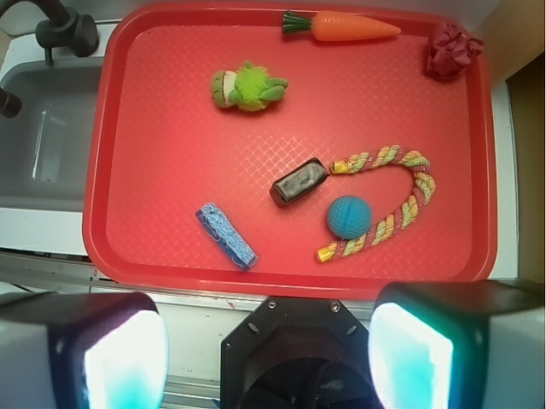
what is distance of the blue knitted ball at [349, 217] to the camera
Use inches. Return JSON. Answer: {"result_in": 9.8}
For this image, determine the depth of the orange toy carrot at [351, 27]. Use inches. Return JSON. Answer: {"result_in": 11.1}
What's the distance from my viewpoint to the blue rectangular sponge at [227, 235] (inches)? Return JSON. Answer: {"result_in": 10.2}
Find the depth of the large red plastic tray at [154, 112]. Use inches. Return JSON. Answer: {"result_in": 11.9}
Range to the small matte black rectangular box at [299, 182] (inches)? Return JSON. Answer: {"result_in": 9.7}
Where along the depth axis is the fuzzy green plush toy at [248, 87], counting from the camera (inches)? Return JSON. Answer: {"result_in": 10.4}
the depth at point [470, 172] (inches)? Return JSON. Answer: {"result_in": 11.1}
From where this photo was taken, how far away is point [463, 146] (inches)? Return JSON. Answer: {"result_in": 11.2}
